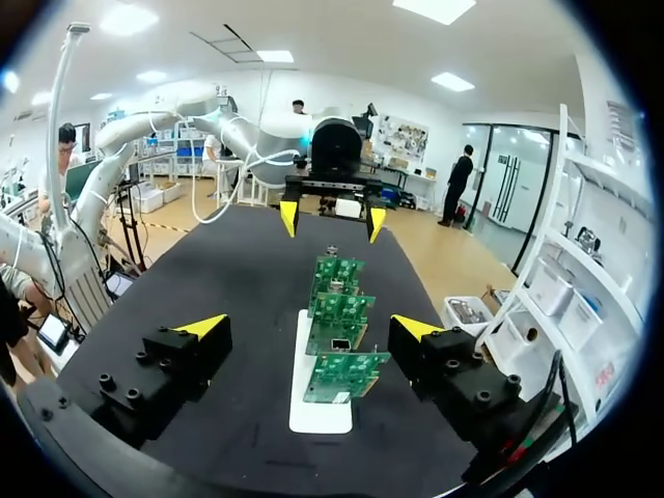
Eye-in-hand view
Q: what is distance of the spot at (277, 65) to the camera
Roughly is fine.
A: 332 centimeters.
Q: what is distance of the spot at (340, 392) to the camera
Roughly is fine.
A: 20 centimeters.
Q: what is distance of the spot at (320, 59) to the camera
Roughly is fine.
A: 294 centimeters.
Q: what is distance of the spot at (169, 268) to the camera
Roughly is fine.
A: 43 centimeters.
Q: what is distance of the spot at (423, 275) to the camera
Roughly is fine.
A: 201 centimeters.
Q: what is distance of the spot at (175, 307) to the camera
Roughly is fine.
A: 33 centimeters.
